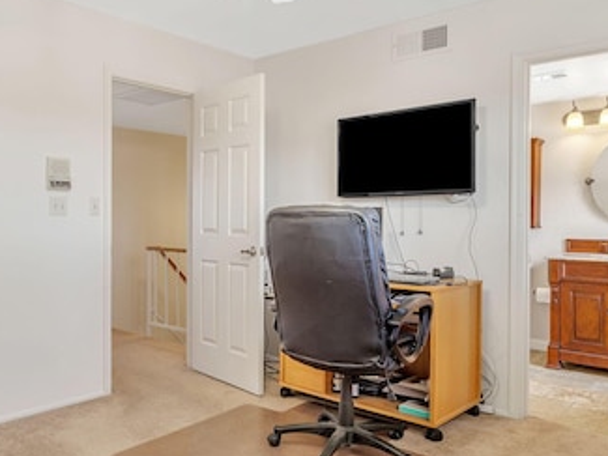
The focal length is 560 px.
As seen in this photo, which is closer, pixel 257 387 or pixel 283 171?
pixel 257 387

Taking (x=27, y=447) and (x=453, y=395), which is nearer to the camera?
(x=27, y=447)

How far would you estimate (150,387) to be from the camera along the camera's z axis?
3.53 m

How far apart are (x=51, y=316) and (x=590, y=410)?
3184 millimetres

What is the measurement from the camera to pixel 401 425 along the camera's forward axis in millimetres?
3030

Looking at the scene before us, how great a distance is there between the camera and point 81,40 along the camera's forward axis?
3192 mm

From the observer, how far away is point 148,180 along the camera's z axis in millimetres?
6714

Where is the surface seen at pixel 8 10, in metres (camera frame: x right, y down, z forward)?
(-1.59, -1.17, 2.82)

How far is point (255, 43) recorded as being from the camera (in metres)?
4.10

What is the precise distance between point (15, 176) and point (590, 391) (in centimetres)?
385

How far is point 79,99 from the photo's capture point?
125 inches

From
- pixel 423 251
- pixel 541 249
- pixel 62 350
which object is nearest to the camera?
pixel 62 350

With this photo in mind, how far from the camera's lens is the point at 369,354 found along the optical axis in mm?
2473

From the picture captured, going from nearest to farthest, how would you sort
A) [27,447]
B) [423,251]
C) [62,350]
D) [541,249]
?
[27,447], [62,350], [423,251], [541,249]

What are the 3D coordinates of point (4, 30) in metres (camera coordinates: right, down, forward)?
(-1.60, -1.06, 2.81)

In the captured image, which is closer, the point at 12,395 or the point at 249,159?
the point at 12,395

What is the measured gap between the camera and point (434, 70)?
363 centimetres

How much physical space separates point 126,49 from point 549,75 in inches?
119

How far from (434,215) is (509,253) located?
1.59 ft

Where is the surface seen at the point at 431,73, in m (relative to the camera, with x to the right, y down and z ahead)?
(0.75, -0.94, 3.64)

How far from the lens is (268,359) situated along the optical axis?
165 inches

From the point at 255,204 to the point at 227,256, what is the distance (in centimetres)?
44

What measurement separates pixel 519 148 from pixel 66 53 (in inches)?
103
